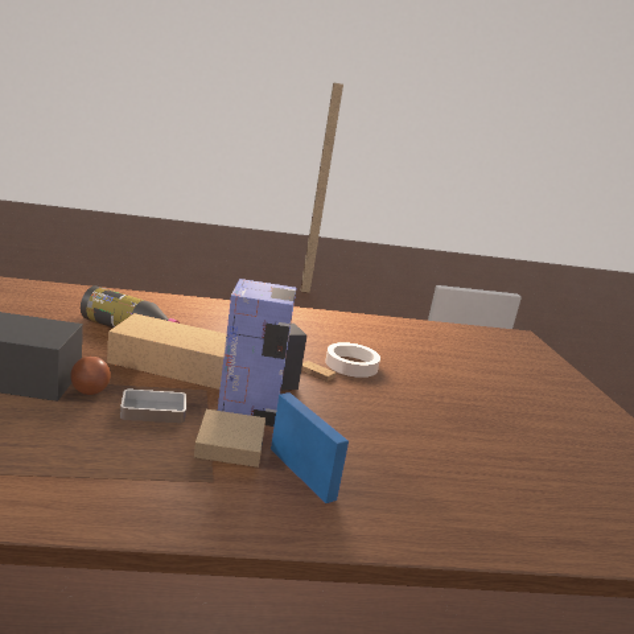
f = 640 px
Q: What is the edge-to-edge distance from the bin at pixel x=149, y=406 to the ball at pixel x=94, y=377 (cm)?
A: 2.9 centimeters
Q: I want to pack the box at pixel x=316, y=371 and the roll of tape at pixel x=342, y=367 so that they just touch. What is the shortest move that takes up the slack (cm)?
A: 2.3 centimeters
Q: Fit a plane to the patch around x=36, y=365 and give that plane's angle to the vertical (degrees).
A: 0°
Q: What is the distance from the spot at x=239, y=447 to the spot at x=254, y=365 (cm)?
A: 12.8 centimeters
